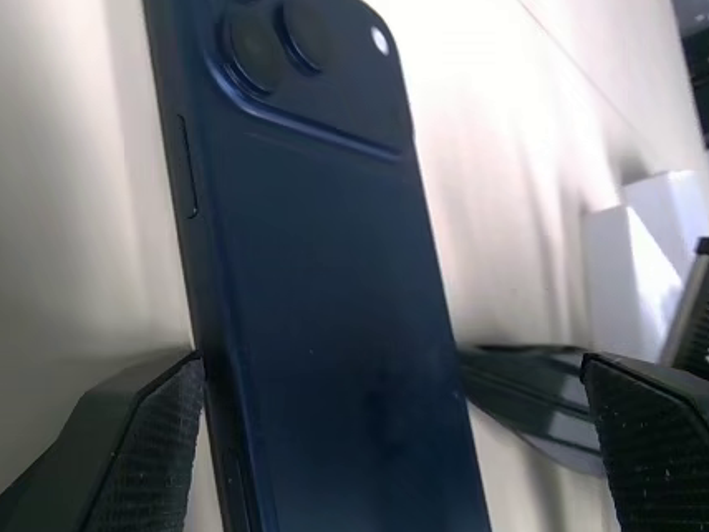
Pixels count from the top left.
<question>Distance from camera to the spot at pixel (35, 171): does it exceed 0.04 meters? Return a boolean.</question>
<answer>true</answer>
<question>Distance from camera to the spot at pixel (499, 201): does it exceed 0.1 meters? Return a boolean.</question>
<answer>true</answer>
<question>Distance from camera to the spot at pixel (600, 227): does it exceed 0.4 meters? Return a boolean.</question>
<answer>false</answer>
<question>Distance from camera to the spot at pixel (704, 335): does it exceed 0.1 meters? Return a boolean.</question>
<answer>true</answer>
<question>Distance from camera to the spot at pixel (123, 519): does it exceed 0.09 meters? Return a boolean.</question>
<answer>false</answer>
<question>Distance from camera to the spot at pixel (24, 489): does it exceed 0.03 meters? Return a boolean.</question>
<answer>true</answer>
